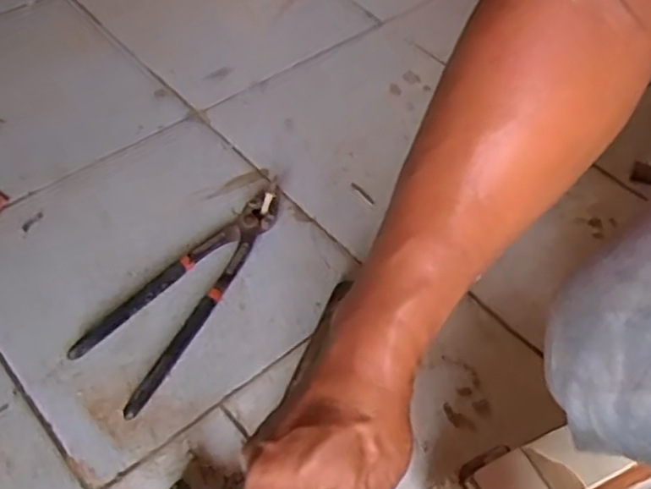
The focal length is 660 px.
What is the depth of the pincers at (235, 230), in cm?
58.6
